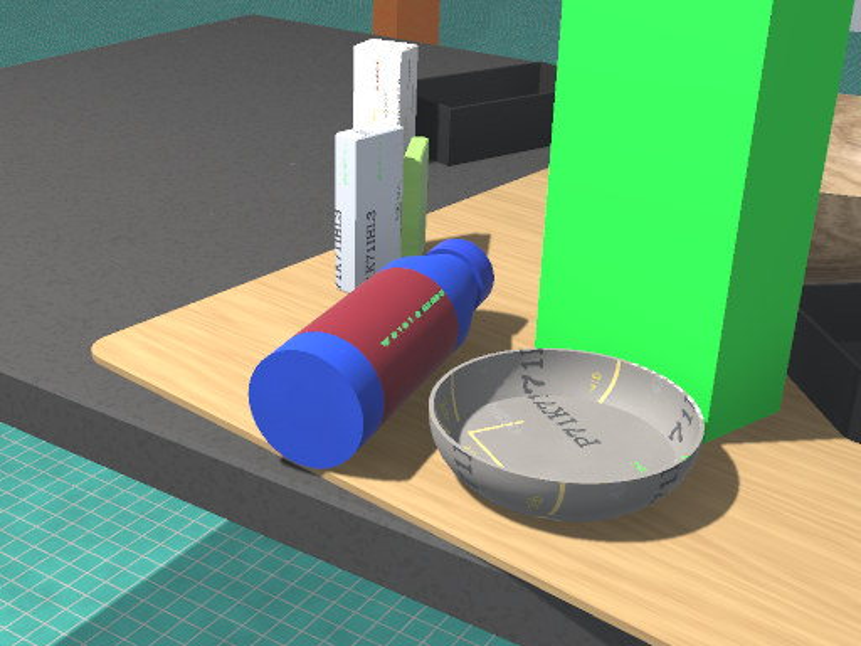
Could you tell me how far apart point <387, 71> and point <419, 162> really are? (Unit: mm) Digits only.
164
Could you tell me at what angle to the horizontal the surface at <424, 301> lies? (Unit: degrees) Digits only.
39
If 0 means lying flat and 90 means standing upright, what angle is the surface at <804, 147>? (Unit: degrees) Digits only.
90
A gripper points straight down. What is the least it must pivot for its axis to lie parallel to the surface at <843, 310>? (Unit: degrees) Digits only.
0
